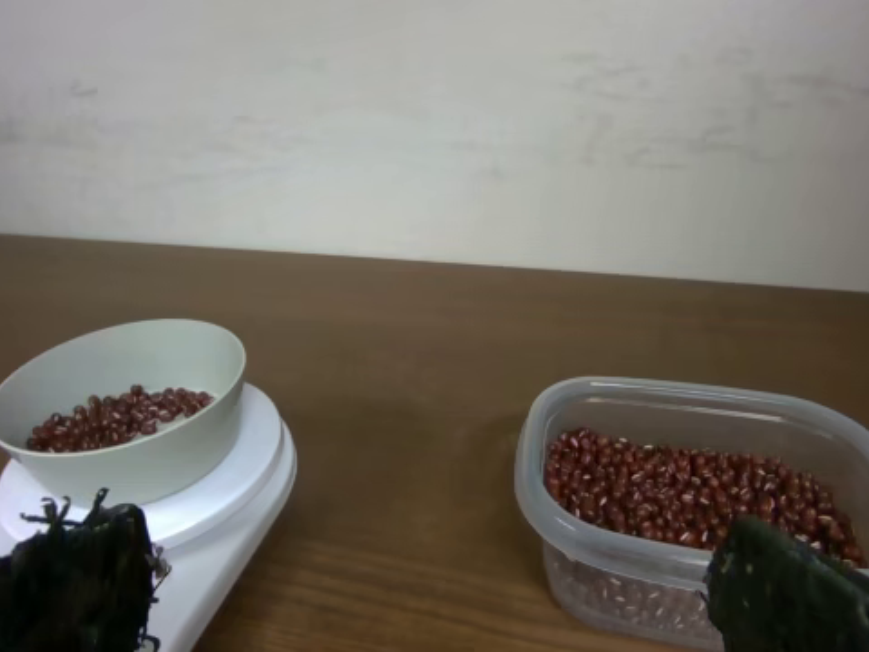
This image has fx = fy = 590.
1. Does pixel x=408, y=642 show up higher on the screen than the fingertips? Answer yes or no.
No
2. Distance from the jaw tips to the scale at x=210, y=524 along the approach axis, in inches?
About 5.6 in
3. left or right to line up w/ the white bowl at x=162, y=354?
Left
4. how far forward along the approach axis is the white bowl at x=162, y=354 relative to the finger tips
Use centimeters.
About 23.7 cm
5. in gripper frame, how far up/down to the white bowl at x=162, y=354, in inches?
Down 3.5 in
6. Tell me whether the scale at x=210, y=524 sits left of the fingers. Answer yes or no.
Yes
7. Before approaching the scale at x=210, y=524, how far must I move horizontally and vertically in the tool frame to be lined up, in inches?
Left 4.4 in, down 5.2 in
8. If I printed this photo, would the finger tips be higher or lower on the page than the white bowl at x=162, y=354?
Lower
